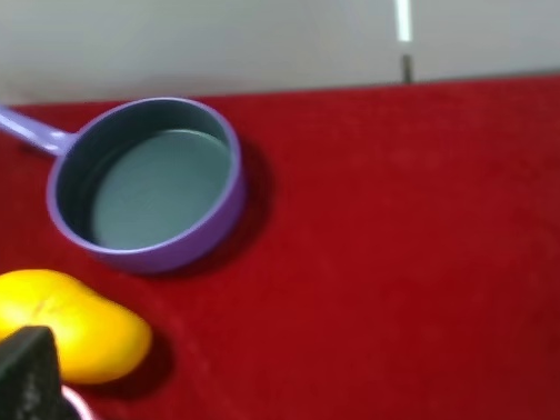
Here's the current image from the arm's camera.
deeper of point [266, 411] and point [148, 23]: Point [148, 23]
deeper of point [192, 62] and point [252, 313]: Point [192, 62]
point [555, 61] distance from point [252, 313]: 0.317 m
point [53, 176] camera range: 0.521 m
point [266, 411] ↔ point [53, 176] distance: 0.241 m
